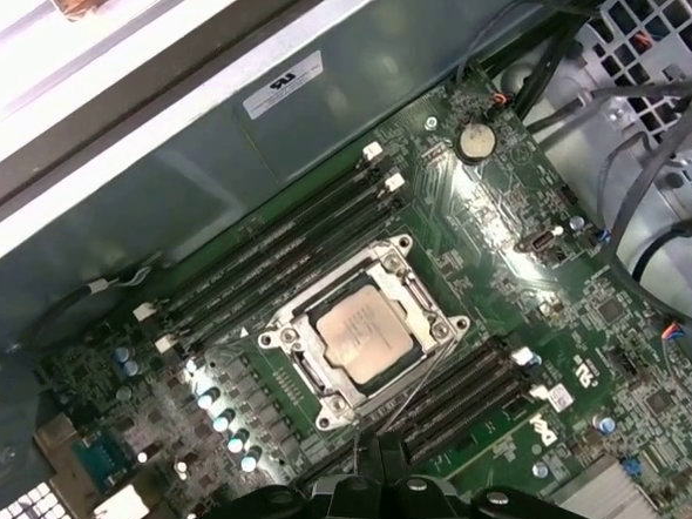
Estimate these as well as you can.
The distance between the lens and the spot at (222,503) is 0.253 m.
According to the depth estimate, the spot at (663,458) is 0.258 m from the camera.
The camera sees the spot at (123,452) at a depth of 0.254 m.
